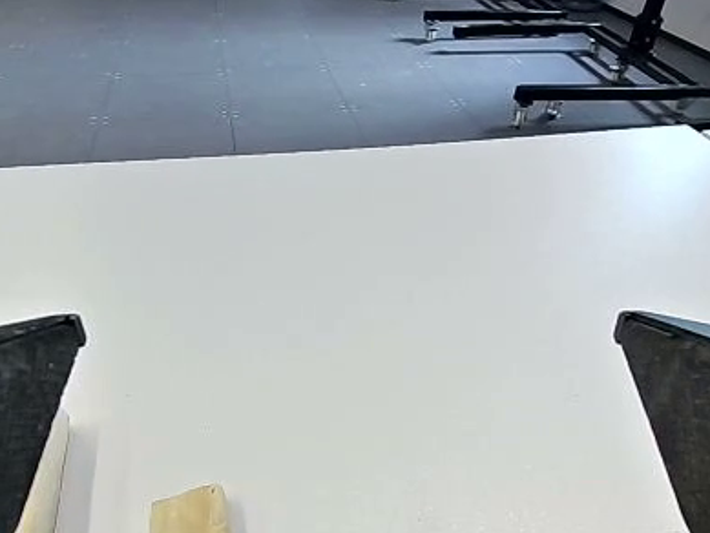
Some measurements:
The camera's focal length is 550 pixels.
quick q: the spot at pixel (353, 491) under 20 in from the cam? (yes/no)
Yes.

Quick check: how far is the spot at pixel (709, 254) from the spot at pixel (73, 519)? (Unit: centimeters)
Roughly 36.5 cm.

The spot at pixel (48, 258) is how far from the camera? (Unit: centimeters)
The spot at pixel (48, 258) sits about 31.3 cm away.

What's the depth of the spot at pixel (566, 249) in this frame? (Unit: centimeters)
About 34.3 cm from the camera.

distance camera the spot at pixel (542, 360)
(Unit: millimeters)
Maybe 268 mm.

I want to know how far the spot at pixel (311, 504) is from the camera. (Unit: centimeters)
About 20.3 cm from the camera.

